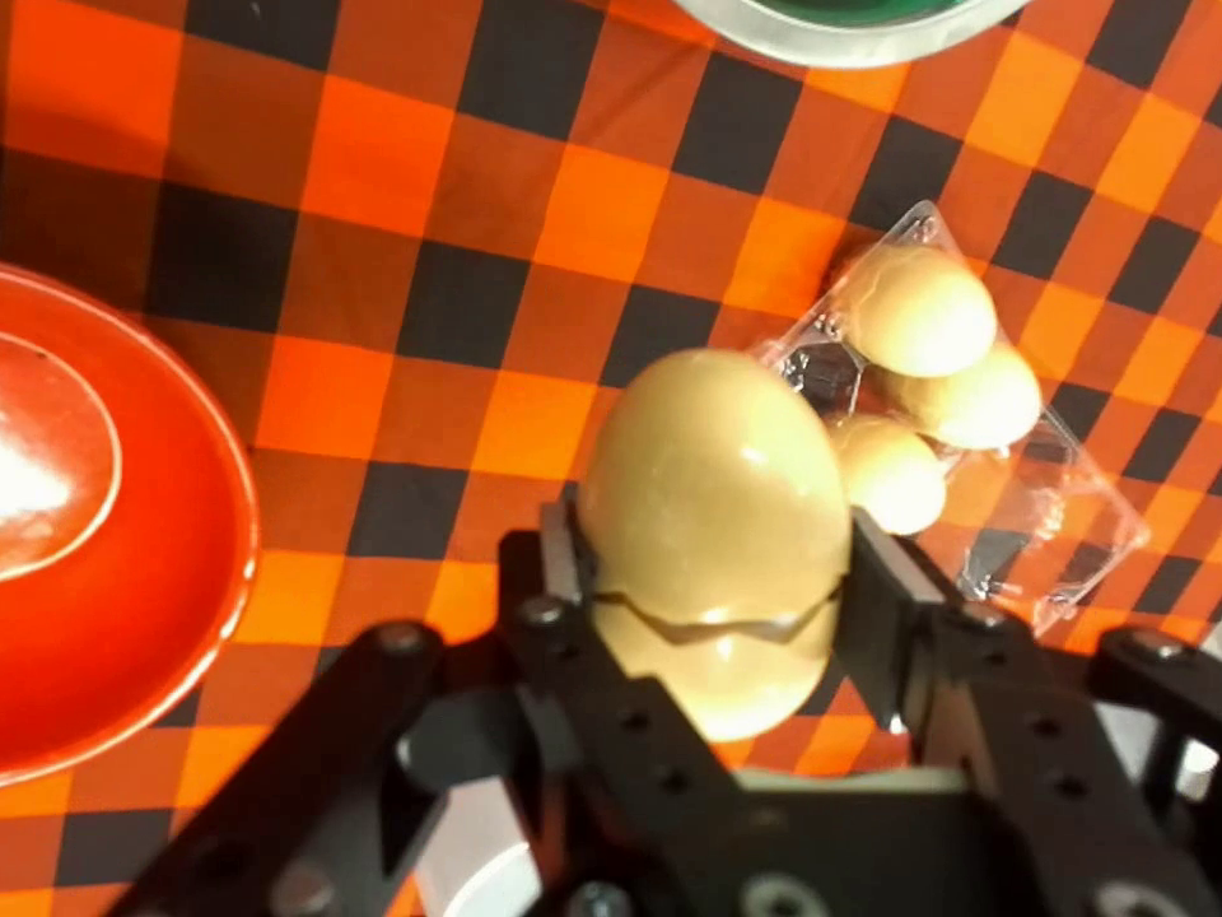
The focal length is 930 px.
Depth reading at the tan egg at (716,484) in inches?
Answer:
5.6 inches.
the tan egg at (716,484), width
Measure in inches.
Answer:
1.7 inches.
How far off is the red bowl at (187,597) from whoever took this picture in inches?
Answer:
11.3 inches.
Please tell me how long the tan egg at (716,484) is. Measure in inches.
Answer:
2.6 inches.
